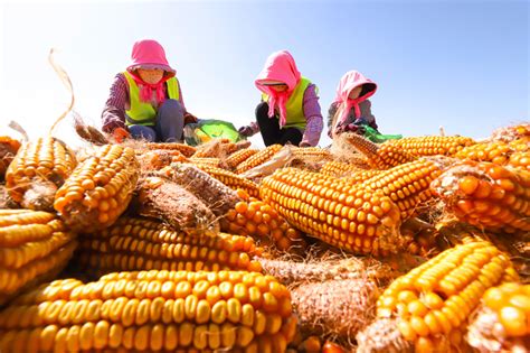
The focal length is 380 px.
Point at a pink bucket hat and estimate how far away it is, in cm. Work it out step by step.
Location: (150, 57)
Opposite edges: (133, 49), (176, 72)
Apparent size = √((176 - 133)² + (72 - 49)²) = 49 px
Real size ≈ 33.2 cm
Distance = focal length × real size / apparent size = 380 × 33.2 / 49 = 257.5 cm
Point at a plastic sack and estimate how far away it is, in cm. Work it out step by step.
Location: (210, 131)
Opposite edges: (185, 132), (238, 132)
Apparent size = 238 - 185 = 53 px
Real size ≈ 44.1 cm
Distance = focal length × real size / apparent size = 380 × 44.1 / 53 = 316.2 cm
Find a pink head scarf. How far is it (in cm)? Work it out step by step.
Location: (280, 74)
Opposite edges: (280, 126), (281, 50)
Apparent size = √((281 - 280)² + (126 - 50)²) = 76 px
Real size ≈ 54.6 cm
Distance = focal length × real size / apparent size = 380 × 54.6 / 76 = 273.0 cm
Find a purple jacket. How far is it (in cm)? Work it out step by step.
Location: (121, 104)
Opposite edges: (102, 113), (179, 84)
Apparent size = √((179 - 102)² + (113 - 84)²) = 82 px
Real size ≈ 55.8 cm
Distance = focal length × real size / apparent size = 380 × 55.8 / 82 = 258.6 cm
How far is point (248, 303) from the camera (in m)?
0.792
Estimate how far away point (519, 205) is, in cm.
96.7
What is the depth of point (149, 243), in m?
0.938
